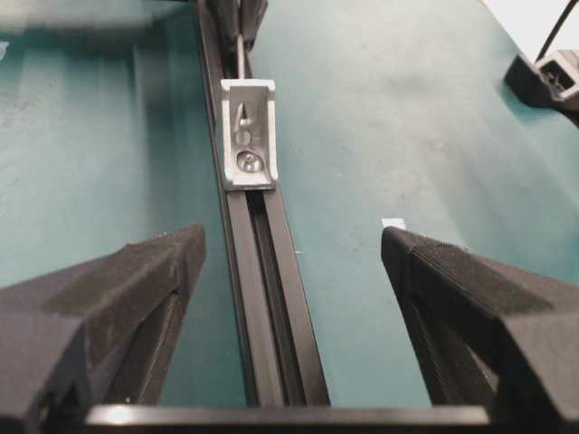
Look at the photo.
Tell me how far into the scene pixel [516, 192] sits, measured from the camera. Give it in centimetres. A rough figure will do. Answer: 28 centimetres.
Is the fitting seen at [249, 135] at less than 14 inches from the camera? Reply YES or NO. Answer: YES.
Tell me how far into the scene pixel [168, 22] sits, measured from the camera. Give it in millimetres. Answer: 331 millimetres.
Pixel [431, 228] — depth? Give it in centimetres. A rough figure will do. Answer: 25 centimetres.
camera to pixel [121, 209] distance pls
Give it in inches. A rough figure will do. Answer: 9 inches.
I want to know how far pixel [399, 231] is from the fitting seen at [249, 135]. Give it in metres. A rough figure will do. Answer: 0.08 metres.
